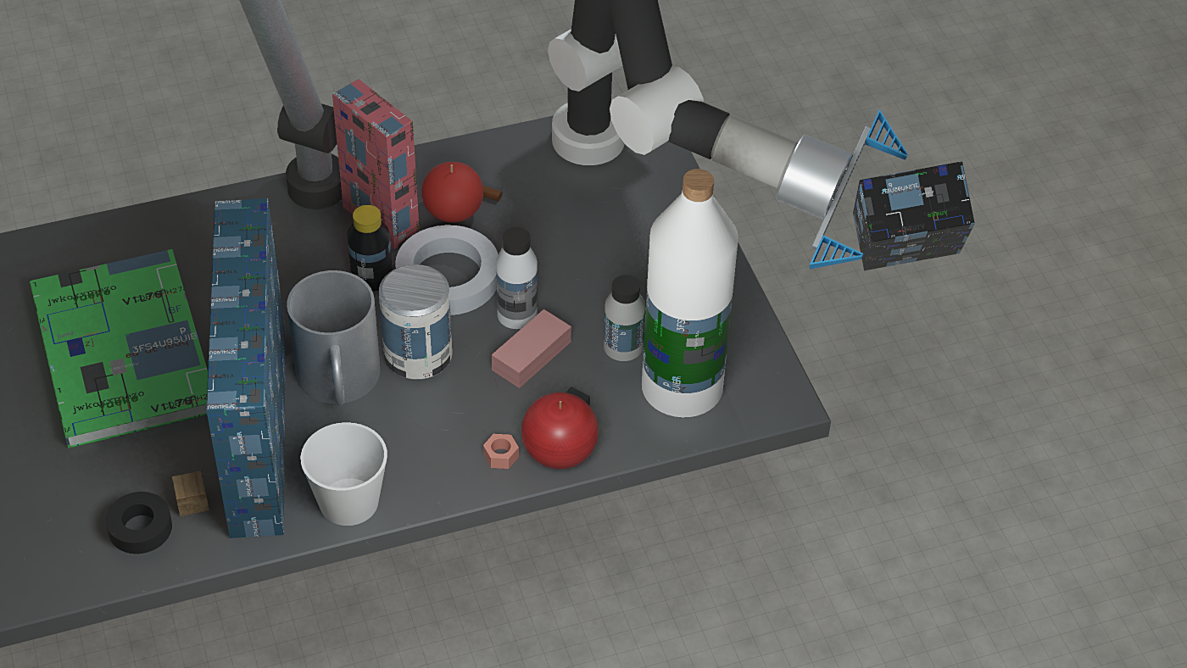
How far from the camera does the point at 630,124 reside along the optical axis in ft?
7.161

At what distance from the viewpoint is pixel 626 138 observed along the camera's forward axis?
220.2cm

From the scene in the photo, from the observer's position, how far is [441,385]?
7.555 ft

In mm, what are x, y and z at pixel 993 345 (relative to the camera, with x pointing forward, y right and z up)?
(3263, 609, -17)

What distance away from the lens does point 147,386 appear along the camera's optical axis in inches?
89.36

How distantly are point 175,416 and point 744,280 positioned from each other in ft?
2.124

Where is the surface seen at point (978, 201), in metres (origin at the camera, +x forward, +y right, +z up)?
(3.468, 0.624, 0.215)

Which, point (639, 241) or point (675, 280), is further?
point (639, 241)

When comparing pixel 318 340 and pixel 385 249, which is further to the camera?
pixel 385 249

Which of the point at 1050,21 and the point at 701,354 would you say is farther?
the point at 1050,21

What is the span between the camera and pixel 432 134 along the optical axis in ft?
11.635

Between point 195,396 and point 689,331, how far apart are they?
1.739 feet

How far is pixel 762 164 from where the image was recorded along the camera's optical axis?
7.085 feet

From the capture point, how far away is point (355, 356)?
7.341 feet

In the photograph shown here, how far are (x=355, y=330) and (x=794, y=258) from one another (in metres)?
1.301

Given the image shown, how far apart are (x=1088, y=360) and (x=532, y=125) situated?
110.3 cm

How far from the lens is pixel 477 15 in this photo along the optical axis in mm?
3747
